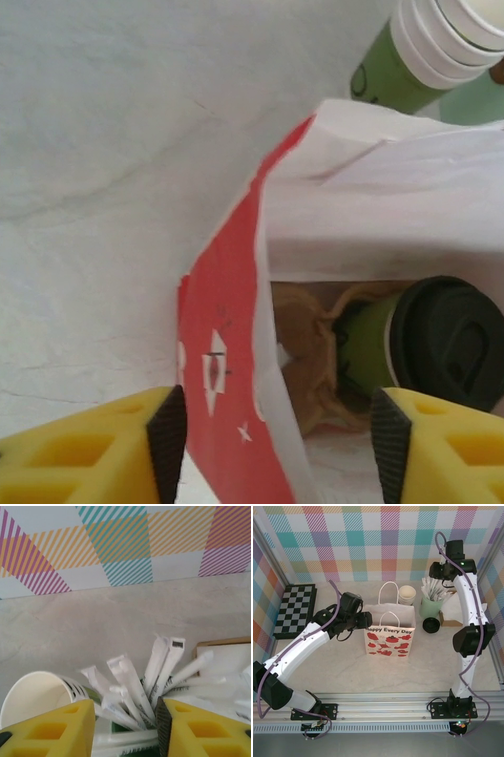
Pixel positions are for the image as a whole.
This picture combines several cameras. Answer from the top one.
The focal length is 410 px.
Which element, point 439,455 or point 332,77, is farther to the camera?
point 332,77

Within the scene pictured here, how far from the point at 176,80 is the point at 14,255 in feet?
0.62

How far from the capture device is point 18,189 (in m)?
0.30

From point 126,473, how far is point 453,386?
203 mm

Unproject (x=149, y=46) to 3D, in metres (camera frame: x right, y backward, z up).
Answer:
(-0.086, -0.351, 0.173)

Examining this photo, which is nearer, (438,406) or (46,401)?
(438,406)

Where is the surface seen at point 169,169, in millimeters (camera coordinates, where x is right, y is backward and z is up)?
(-66, -336, 66)

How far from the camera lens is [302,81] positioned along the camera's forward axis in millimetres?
385

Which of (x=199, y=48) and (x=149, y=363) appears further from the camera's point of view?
(x=199, y=48)

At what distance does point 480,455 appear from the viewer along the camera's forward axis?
69 mm

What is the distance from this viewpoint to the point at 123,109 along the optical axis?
1.099ft

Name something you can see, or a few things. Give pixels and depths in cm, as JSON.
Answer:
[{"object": "brown cardboard carrier", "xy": [309, 347], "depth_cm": 28.8}, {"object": "black lid", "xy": [440, 341], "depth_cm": 22.3}]

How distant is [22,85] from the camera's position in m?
0.32

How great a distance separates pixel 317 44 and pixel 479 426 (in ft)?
1.33

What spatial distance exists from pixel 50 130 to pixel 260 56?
19.3 centimetres

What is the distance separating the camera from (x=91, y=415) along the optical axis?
7.7cm

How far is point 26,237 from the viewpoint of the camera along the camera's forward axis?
0.980ft

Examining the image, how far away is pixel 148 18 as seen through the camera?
1.167 ft
